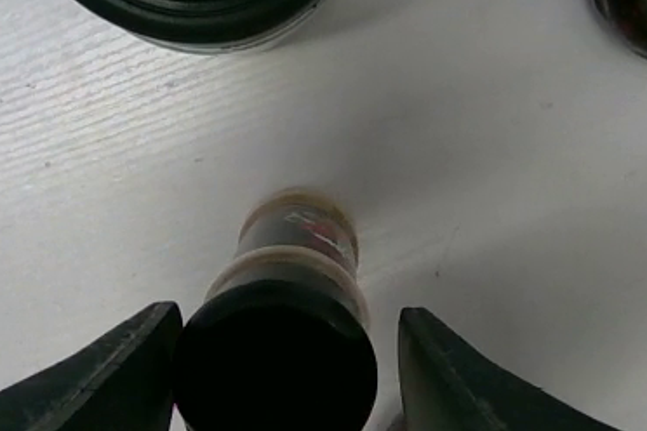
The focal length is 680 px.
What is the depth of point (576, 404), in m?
0.254
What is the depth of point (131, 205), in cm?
22.4
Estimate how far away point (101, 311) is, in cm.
23.3
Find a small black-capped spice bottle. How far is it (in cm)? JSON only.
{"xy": [277, 372], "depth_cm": 12.9}
